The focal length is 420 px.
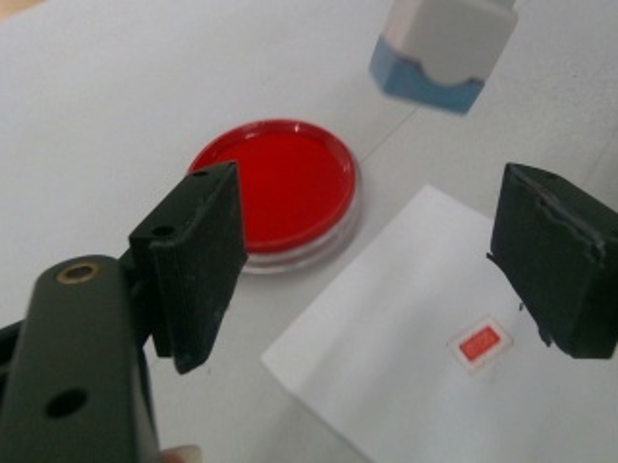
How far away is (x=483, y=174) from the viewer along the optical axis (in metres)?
0.194

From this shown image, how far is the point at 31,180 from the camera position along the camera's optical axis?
221 mm

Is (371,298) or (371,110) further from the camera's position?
(371,110)

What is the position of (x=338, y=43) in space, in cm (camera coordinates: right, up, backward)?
(2.0, 12.2, -26.9)

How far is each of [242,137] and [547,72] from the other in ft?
0.595

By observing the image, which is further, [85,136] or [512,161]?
[85,136]

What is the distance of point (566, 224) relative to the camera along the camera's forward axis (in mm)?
77

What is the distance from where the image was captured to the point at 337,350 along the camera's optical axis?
153mm

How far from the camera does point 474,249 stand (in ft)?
0.560

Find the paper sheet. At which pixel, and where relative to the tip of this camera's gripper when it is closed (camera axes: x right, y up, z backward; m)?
(396, 373), offset (0.018, -0.055, -0.038)

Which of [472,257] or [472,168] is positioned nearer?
[472,257]

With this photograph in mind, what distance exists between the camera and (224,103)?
0.243m

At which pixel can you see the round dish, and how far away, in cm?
(275, 188), 18.5 cm

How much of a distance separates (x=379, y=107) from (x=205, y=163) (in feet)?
0.327

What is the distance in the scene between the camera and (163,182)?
0.692 feet

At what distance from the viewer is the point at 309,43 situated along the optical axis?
10.71 inches

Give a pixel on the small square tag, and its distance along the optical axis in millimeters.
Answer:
(477, 346), 147 millimeters

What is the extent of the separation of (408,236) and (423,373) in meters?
0.059

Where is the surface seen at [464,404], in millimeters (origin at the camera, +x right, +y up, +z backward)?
(52, -58, -137)
